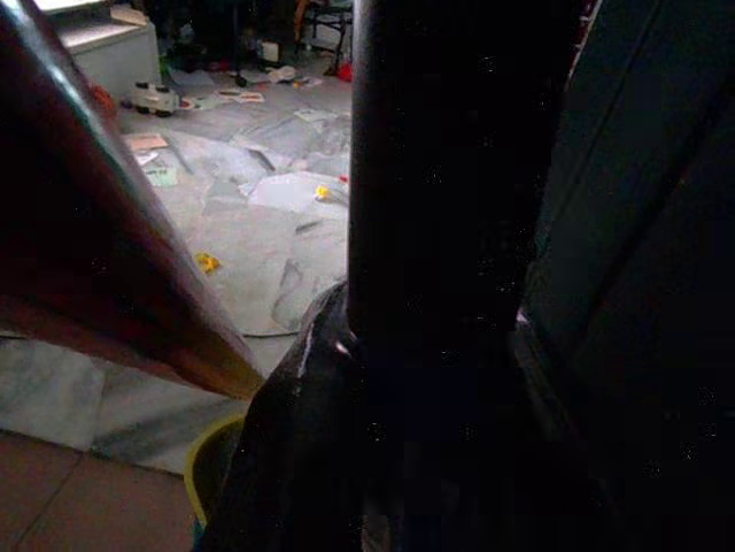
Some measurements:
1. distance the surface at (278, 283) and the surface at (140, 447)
About 522mm.
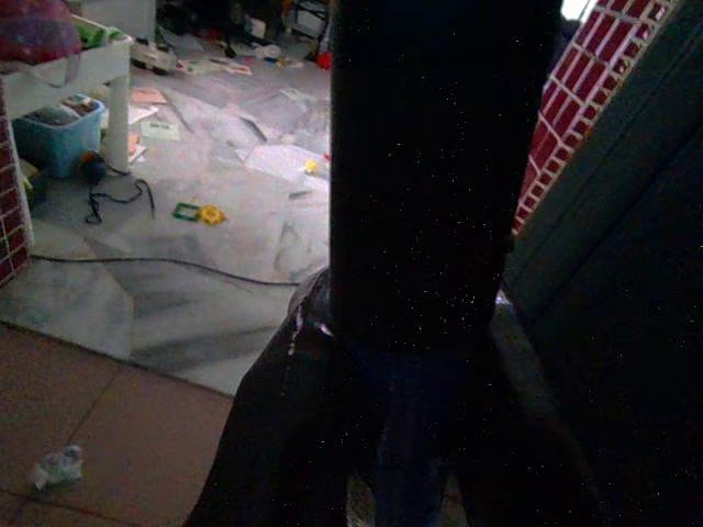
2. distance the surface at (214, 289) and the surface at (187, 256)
About 132mm.
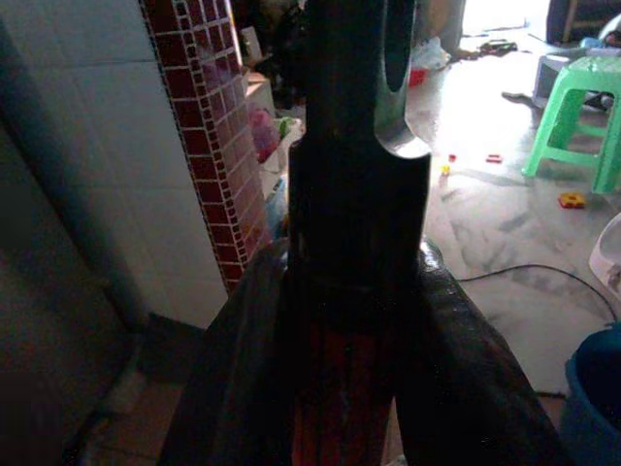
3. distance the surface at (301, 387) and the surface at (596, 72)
About 1613mm.
